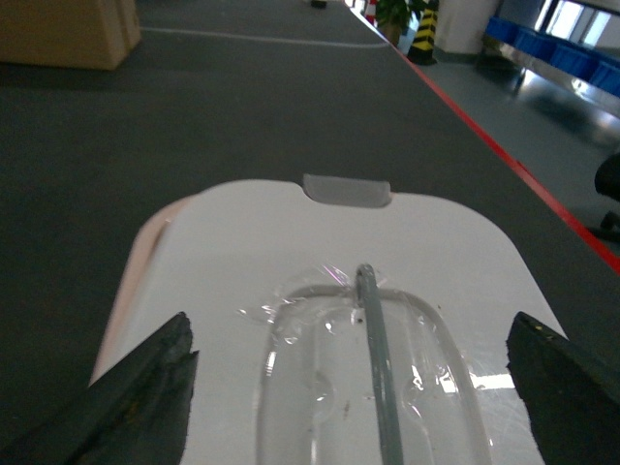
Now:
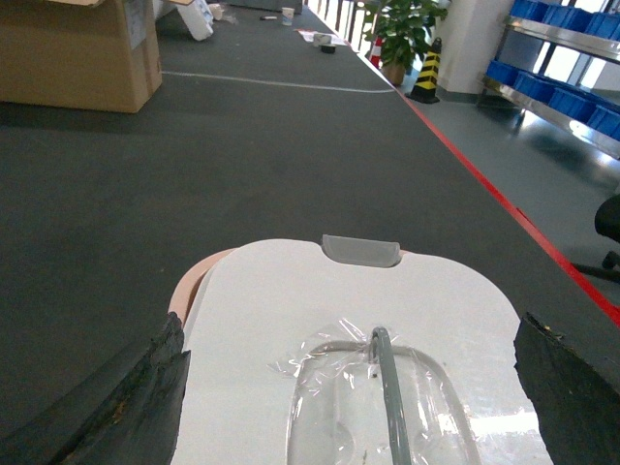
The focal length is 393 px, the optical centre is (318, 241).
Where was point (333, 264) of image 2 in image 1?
[315, 205]
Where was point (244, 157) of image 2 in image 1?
[229, 113]
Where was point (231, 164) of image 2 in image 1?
[215, 120]
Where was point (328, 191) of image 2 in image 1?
[319, 146]
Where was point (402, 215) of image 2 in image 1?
[397, 170]
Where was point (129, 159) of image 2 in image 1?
[105, 117]
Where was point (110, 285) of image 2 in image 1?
[85, 245]
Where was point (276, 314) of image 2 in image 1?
[249, 258]
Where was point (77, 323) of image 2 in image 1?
[49, 284]
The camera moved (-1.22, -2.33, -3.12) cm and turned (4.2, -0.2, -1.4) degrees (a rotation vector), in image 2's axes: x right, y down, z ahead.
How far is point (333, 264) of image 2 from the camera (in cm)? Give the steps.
Match in image 1: (315, 205)
Lens distortion: small
With the camera's turn undone = (315, 205) rotated by (-4.2, 0.2, 1.4) degrees = (317, 234)
Disparity in y = 234 - 264 = -30 px
Pixels from centre = 234 - 241 = -7 px
Depth = (focal length · move down - pixels from centre · move ahead) / disparity = (393 · (-2.33) - (-7) · (-3.12)) / (-30) = (-915.69 - 21.84) / (-30) = -937.53 / (-30) = 31.3 cm
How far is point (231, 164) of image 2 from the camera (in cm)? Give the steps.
Match in image 1: (215, 120)
Lens distortion: small
With the camera's turn undone = (215, 120) rotated by (-4.2, 0.2, 1.4) degrees = (221, 149)
Disparity in y = 149 - 164 = -15 px
Pixels from centre = 149 - 241 = -92 px
Depth = (focal length · move down - pixels from centre · move ahead) / disparity = (393 · (-2.33) - (-92) · (-3.12)) / (-15) = (-915.69 - 287.04) / (-15) = -1202.73 / (-15) = 80.2 cm
